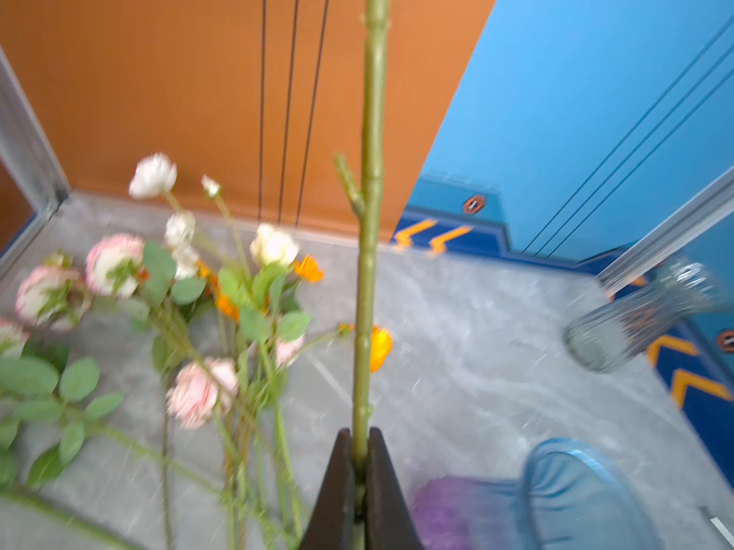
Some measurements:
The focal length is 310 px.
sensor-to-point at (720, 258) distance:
62.5 centimeters.
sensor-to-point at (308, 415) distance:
40.9 centimeters.
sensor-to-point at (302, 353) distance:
45.5 centimeters.
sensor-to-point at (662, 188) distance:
62.6 centimeters.
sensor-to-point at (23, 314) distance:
35.2 centimeters.
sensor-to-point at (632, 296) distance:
52.9 centimeters.
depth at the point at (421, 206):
61.7 centimeters.
